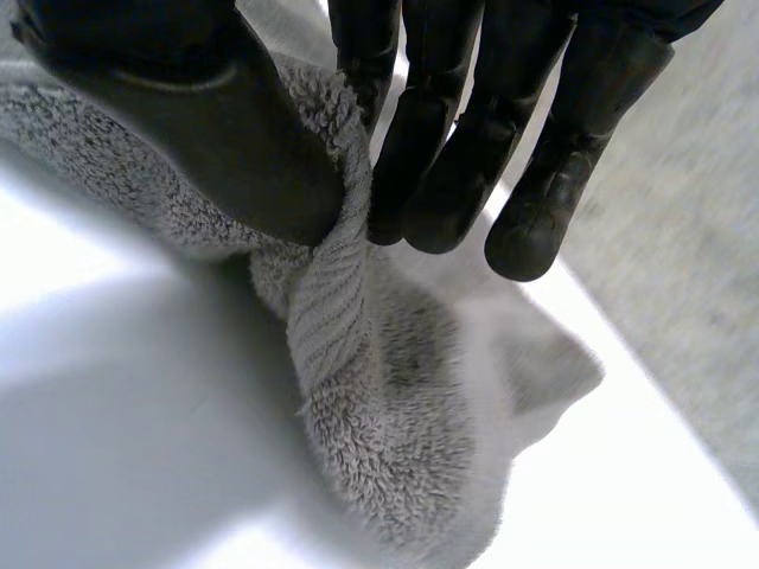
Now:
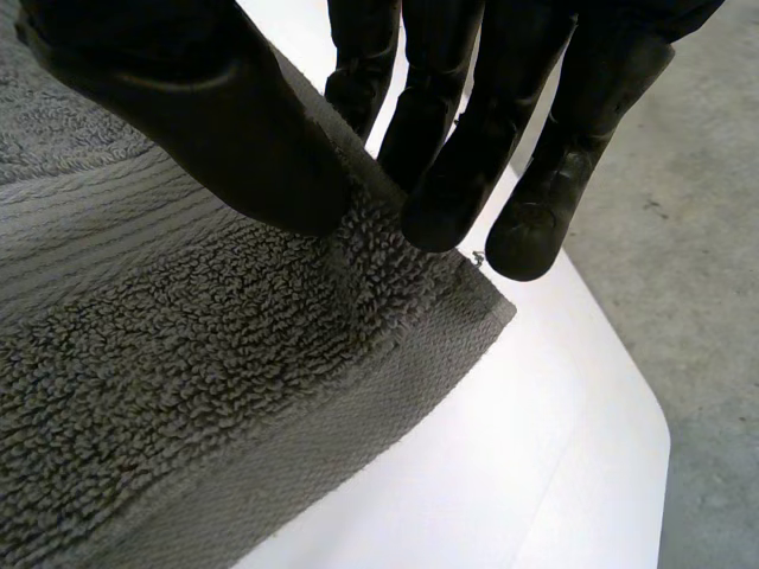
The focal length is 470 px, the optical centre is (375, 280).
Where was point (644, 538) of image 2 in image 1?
out of view
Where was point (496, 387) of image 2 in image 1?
[715, 529]
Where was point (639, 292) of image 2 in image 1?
out of view
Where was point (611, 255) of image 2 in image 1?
[748, 371]
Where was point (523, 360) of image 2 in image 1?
[720, 496]
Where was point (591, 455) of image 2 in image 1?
out of view
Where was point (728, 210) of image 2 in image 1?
out of view
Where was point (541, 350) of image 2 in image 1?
[726, 481]
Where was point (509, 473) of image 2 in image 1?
out of view
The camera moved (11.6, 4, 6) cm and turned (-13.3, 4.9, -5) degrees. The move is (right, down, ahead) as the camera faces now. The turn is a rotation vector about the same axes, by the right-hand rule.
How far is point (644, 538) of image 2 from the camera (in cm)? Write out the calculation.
In image 1: out of view, so can't triangulate
Estimated depth ≈ 38.0 cm
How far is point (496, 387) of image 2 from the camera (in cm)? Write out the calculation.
In image 1: (715, 529)
Lens distortion: small
Corrected for the turn = (715, 529) rotated by (13.3, -4.9, 5) degrees = (616, 416)
Parallax in x = 616 − 496 = 120 px
Pixels from centre = 616 − 375 = 241 px
Depth = (focal length × move right − pixels from centre × move ahead) / parallax = (470 × 11.6 − 241 × 6) / 120 = (5452 − 1446) / 120 = 4006 / 120 = 33.4 cm
